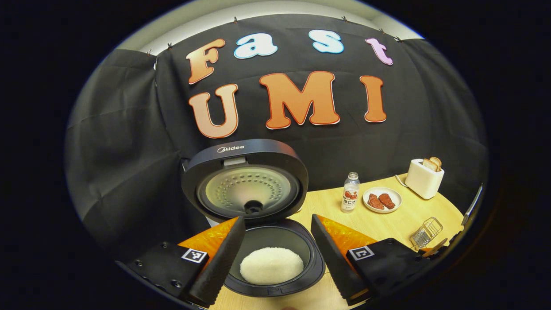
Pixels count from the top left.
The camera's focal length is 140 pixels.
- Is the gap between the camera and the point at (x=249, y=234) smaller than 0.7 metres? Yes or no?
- yes
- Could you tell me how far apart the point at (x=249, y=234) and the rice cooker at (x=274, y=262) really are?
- around 0.121 metres
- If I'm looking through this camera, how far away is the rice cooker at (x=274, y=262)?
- around 0.278 metres
